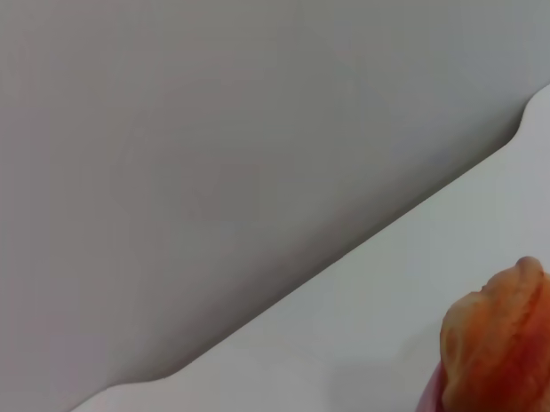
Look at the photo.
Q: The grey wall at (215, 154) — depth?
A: approx. 0.319m
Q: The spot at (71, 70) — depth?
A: approx. 0.248m
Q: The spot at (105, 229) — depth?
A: approx. 0.310m
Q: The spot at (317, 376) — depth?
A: approx. 0.356m
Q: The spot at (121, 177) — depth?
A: approx. 0.295m
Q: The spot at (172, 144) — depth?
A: approx. 0.299m
